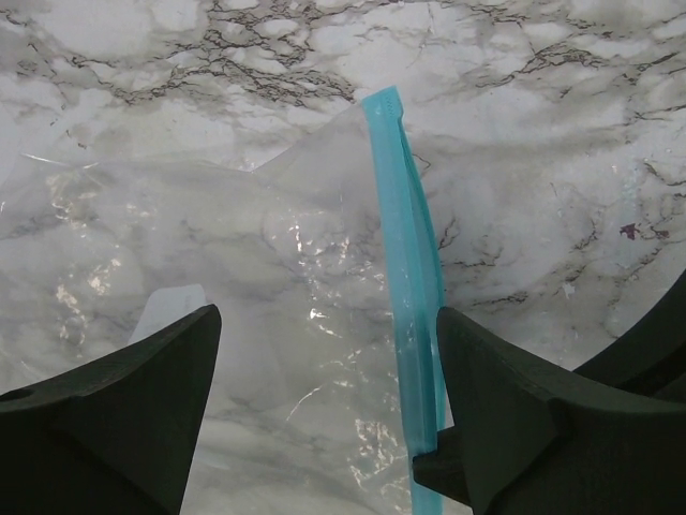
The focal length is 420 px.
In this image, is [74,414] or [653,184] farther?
[653,184]

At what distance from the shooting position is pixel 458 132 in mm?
242

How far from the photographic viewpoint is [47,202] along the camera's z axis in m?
0.284

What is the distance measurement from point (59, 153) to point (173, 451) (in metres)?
0.258

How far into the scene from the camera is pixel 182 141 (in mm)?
266

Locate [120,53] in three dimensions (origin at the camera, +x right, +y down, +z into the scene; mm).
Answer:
(-145, -135, 267)

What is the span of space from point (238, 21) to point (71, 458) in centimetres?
25.9

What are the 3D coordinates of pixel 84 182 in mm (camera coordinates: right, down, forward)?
(-176, -53, 279)

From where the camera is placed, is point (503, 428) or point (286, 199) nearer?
point (503, 428)

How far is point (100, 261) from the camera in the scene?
282 millimetres

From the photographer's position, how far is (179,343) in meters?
0.112

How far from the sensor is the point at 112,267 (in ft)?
0.923

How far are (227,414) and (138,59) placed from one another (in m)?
0.237

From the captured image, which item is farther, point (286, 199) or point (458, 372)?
point (286, 199)

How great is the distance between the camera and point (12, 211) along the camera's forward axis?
288 mm

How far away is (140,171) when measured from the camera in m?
0.272

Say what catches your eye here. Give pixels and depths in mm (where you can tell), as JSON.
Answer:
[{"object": "zipper", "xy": [402, 268]}, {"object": "zip-top bag", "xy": [214, 247], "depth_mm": 270}]

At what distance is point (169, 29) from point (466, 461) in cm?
28.7
